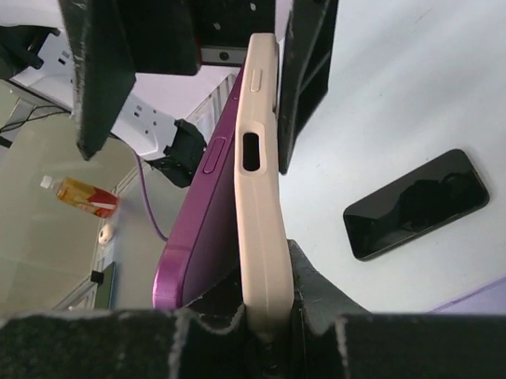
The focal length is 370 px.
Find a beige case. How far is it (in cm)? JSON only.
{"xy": [266, 272], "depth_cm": 8.3}
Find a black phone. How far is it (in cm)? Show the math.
Position in the image: (444, 190)
Endpoints: (348, 237), (477, 173)
Size in pixels = sqrt((477 - 348)^2 + (237 - 173)^2) = 144 px
Physical size ≈ 14.5 cm
Depth = focal length * physical size / size in pixels = 370 * 14.5 / 144 = 37.3 cm
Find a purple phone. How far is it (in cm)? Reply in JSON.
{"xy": [200, 253], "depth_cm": 10.1}
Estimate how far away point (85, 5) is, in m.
0.164
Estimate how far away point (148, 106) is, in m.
0.508
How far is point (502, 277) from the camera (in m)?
0.299
